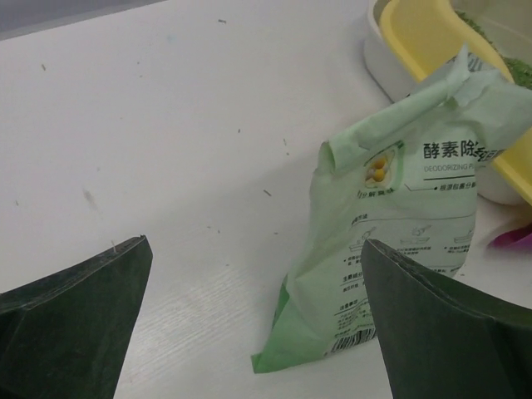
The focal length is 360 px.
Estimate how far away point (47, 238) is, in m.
0.382
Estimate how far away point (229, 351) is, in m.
0.360
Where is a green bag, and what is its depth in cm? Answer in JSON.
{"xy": [394, 183], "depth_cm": 25.3}
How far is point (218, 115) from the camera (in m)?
0.472
